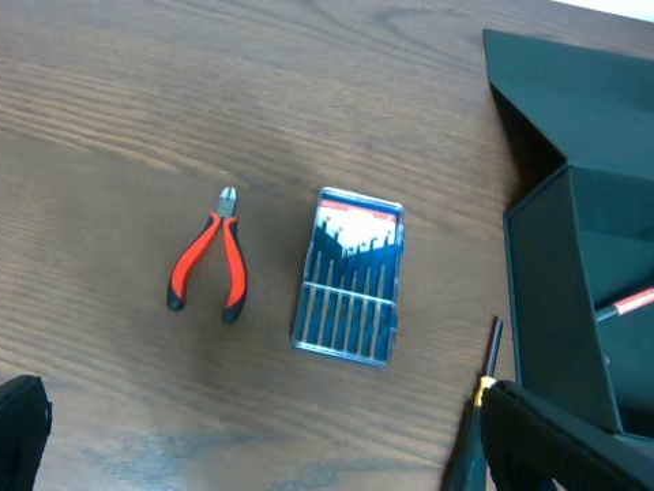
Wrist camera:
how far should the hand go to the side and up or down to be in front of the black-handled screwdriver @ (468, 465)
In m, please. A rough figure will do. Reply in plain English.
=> Depth aside, aligning with the black-handled screwdriver @ (468, 465) needs a move of 0.13 m to the right and 0.18 m down.
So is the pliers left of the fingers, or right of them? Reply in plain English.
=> To grasp the pliers, the jaws have to slide left.
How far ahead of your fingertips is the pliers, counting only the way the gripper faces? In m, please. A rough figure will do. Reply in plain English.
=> In the gripper's forward direction, the gap from the tips to the pliers measures 0.25 m.
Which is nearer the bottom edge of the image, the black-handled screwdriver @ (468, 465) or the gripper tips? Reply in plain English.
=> The black-handled screwdriver @ (468, 465) is closer to the bottom edge than the gripper tips.
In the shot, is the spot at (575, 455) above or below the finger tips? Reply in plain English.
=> In the shot, the spot at (575, 455) is below the finger tips.
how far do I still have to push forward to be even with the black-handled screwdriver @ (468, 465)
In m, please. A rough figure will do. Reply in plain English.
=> Along the gripper's pointing direction, the black-handled screwdriver @ (468, 465) lies ahead of the fingertips by 0.12 m.
